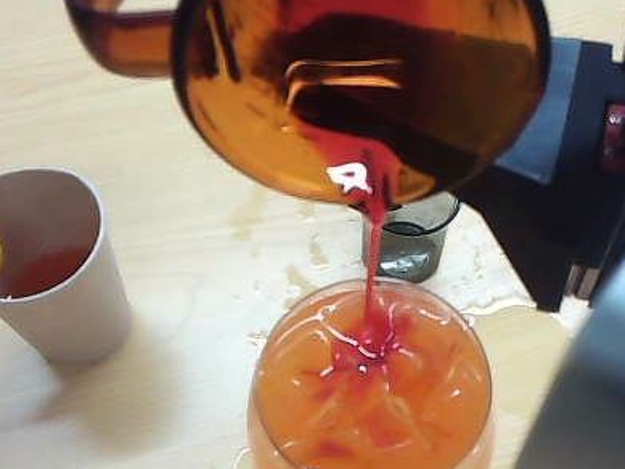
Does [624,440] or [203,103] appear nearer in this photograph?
[624,440]

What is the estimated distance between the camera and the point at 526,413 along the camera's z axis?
1.278 ft

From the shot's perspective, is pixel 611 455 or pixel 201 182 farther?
pixel 201 182

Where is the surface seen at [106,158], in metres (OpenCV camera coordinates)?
(-0.134, -0.049, 0.503)

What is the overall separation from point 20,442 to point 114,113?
23.4 centimetres

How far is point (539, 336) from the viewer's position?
41.6cm

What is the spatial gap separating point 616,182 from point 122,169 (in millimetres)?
398

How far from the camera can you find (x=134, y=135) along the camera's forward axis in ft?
1.69

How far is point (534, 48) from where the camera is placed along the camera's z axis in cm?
11.3

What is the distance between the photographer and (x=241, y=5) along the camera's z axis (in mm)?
123

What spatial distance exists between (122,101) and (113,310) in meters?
0.19

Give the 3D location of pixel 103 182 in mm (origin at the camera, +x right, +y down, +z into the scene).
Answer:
(-133, -33, 492)

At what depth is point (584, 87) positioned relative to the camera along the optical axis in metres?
0.16

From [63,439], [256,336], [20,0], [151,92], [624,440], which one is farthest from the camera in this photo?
[20,0]

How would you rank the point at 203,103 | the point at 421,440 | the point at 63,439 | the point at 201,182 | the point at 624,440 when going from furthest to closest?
the point at 201,182, the point at 63,439, the point at 421,440, the point at 203,103, the point at 624,440

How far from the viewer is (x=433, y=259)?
427 mm

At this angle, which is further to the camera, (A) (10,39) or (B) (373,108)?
(A) (10,39)

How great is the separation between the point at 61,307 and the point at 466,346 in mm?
223

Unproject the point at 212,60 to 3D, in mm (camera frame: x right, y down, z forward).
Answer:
(-16, -28, 124)

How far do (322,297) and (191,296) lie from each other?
0.24 metres

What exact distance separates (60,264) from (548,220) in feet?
1.08

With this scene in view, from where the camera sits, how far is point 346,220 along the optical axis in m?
0.47

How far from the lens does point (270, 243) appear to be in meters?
0.46
